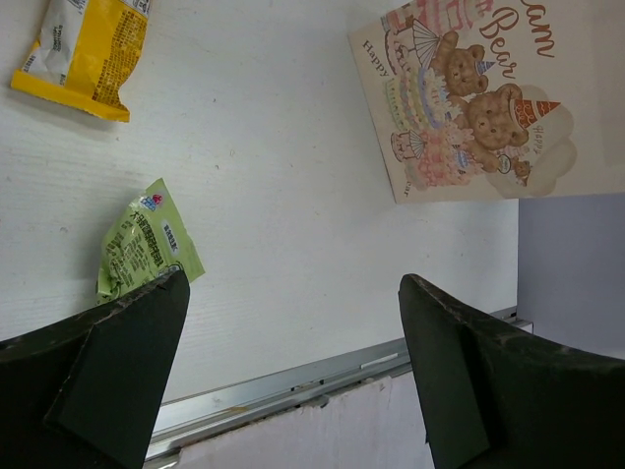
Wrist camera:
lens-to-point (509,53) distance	32.9 centimetres
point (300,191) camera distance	38.6 centimetres
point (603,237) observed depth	72.1 centimetres
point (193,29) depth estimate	30.7 centimetres
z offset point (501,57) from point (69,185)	8.5 centimetres
